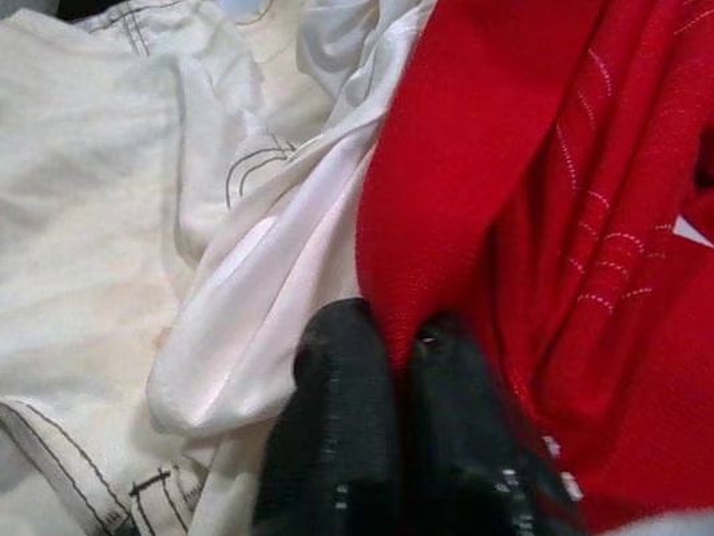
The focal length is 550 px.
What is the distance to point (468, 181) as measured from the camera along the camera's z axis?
0.321 feet

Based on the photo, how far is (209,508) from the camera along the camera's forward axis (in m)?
0.117

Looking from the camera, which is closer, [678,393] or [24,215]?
[678,393]

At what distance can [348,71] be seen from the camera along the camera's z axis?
20.7cm

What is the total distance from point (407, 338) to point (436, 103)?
5.5 centimetres

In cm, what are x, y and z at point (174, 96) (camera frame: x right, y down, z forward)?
(-8.5, -7.9, 25.4)

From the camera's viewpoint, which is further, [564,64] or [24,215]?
[24,215]

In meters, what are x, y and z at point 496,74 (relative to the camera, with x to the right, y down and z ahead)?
(0.029, -0.041, 0.116)

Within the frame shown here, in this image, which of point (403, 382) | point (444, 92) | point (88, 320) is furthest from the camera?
point (88, 320)

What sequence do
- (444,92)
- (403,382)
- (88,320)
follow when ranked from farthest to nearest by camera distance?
(88,320)
(444,92)
(403,382)

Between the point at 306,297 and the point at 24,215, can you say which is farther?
the point at 24,215

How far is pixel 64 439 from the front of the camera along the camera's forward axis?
13.5 cm

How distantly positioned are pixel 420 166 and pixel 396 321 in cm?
3.3

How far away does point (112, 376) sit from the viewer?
0.144 metres

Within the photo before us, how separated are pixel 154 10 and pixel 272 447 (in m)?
0.381

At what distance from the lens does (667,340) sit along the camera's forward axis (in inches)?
3.70

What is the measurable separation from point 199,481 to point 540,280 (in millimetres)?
87

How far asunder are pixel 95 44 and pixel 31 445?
0.785 feet

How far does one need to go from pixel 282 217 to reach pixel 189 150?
0.111m

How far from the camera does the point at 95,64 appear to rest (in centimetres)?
27.7

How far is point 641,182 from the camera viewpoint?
4.02 inches

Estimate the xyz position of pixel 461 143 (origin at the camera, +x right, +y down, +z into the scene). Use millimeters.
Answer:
(20, -23, 104)

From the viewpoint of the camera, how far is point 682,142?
4.13 inches
